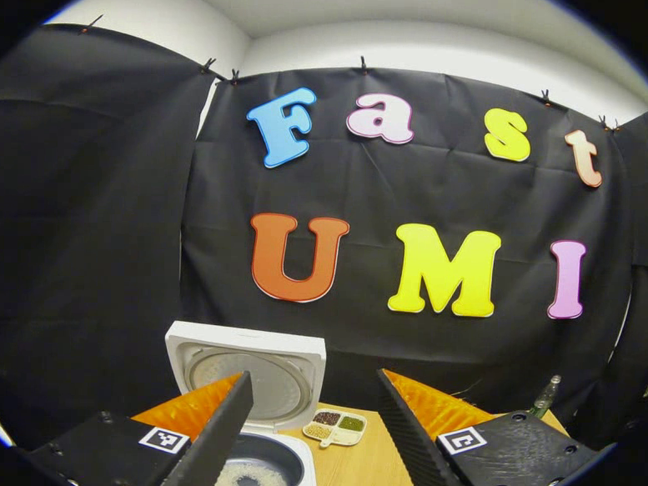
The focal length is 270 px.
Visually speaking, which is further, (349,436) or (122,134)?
(122,134)

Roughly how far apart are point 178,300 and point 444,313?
869mm

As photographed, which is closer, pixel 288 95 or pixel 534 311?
pixel 534 311

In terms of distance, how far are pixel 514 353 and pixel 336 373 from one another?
58.2 cm

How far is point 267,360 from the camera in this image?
31.5 cm

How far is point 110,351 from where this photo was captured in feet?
1.835

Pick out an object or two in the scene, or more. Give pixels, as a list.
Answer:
- table (366, 477)
- rice cooker (258, 477)

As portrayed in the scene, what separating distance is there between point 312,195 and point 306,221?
0.095m

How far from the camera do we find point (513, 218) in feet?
2.214

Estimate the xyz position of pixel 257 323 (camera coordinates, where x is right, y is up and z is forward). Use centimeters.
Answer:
(-21.6, -29.0, 79.9)

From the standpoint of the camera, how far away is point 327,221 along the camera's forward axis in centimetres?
80.6

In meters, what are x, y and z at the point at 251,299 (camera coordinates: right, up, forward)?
(-0.234, -0.205, 0.815)

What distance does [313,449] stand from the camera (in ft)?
1.422

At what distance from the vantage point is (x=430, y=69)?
773mm

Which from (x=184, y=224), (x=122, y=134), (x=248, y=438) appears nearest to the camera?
(x=248, y=438)

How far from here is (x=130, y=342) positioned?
0.627 metres

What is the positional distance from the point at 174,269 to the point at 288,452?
72.3cm

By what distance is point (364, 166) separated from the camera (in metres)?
0.799
